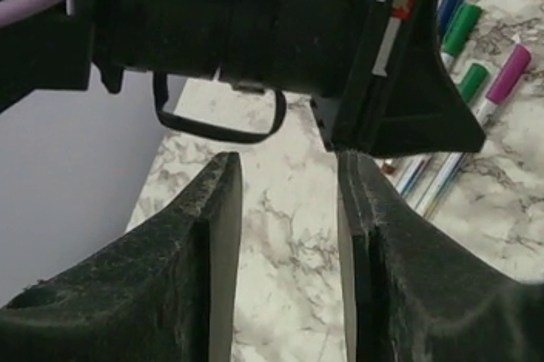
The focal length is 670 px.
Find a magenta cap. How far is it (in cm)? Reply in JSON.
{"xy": [520, 59], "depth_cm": 44.4}
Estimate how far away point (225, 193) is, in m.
0.116
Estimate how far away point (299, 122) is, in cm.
61.6
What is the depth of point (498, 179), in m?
0.431
